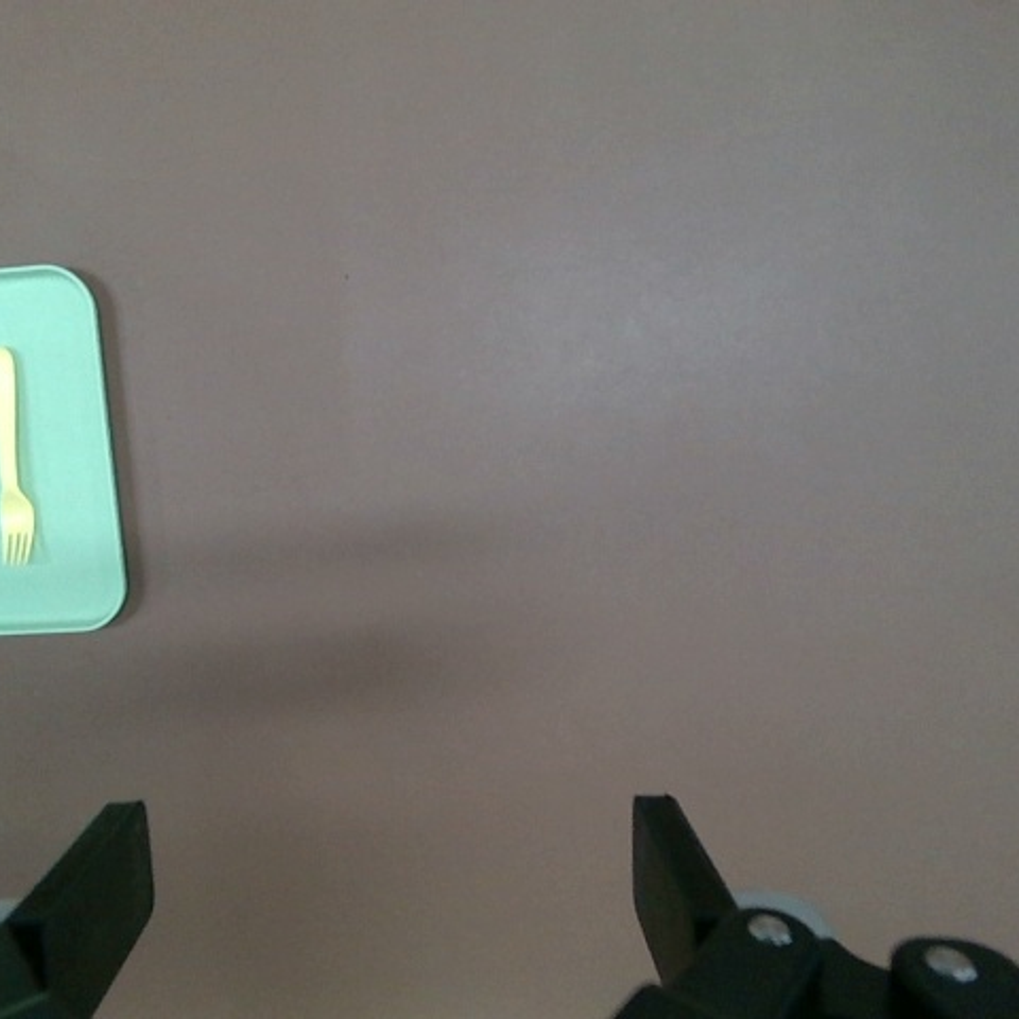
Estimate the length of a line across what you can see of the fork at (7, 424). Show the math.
Real size ~ 16.0 cm
Edge pixels: (0, 346), (21, 564)
Size in the image = sqrt((21 - 0)**2 + (564 - 346)**2) = 219 px
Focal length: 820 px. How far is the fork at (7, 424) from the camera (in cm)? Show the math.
Distance = focal length * real size / size in the image = 820 * 16.0 / 219 = 59.9 cm
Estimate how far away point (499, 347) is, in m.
0.569
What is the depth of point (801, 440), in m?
0.561
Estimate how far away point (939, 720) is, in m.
0.577
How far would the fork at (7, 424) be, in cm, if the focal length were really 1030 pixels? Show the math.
Distance = focal length * real size / size in the image = 1030 * 16.0 / 219 = 75.3 cm
